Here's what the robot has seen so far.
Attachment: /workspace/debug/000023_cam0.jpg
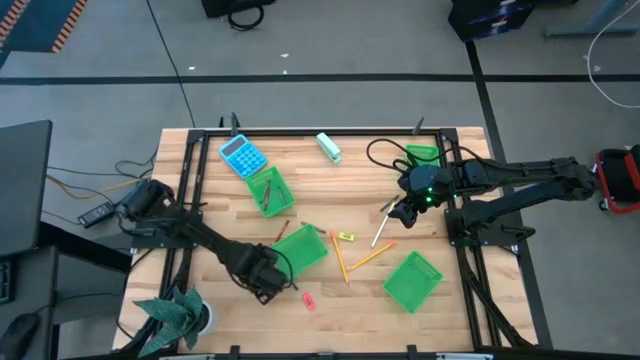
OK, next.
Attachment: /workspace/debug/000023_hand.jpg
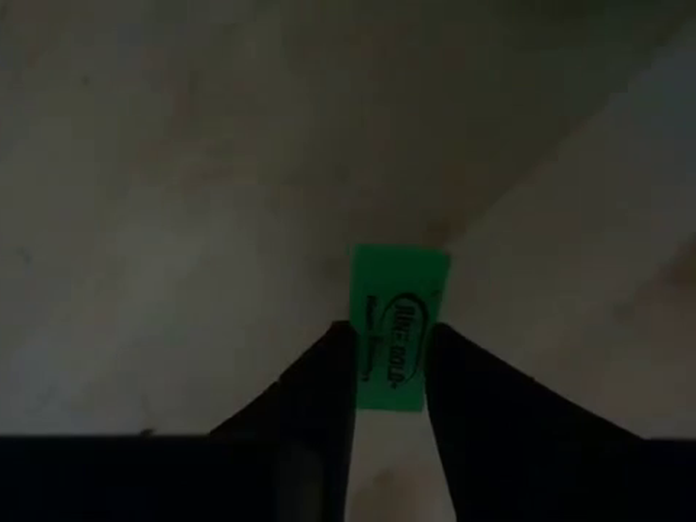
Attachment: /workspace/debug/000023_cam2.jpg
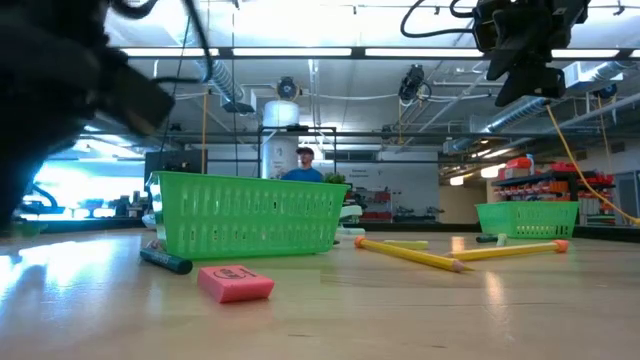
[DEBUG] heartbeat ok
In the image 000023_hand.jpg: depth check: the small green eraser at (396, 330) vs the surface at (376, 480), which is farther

the surface at (376, 480)

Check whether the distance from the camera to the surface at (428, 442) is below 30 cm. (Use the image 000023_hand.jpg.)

yes

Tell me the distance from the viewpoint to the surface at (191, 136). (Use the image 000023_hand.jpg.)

roughly 11.2 cm

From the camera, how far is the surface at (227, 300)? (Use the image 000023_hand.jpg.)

roughly 13.2 cm

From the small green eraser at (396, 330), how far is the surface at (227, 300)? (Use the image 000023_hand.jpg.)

roughly 5.4 cm

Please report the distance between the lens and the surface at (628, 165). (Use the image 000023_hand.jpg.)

roughly 11.4 cm

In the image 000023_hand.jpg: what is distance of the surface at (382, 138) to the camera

roughly 11.2 cm

